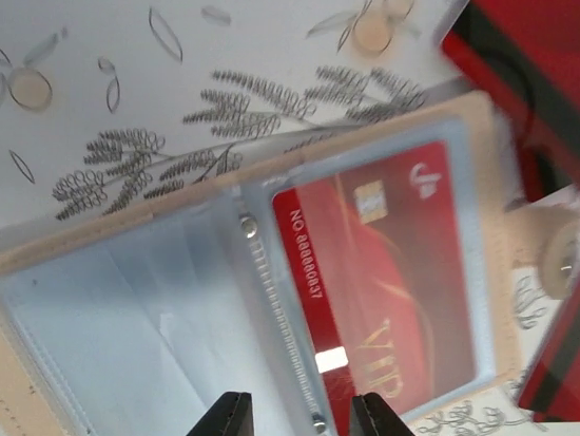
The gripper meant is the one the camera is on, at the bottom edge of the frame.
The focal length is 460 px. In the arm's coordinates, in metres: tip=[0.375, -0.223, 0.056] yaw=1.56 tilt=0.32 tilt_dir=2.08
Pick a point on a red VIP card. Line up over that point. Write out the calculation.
Red VIP card: pixel (369, 219)
Going straight down, the gripper lands at: (266, 338)
Offset right in the image: about 0.032 m
Offset up in the image: about 0.032 m
Image right, in the arm's axes = (cos(yaw), sin(yaw)) = (cos(1.56), sin(1.56)) = (0.011, 1.000)
Image up, in the arm's axes = (-sin(yaw), cos(yaw)) = (-1.000, 0.011)
Move = offset right * image right + offset up * image up = 0.032 * (0.011, 1.000) + 0.032 * (-1.000, 0.011) = (-0.032, 0.032) m
Target = tip + move = (0.375, -0.223) + (-0.032, 0.032) = (0.343, -0.191) m
Distance to move = sqrt((-0.032)^2 + 0.032^2) = 0.045 m
Lined up already (within 0.02 m)? 0.045 >= 0.02, so no
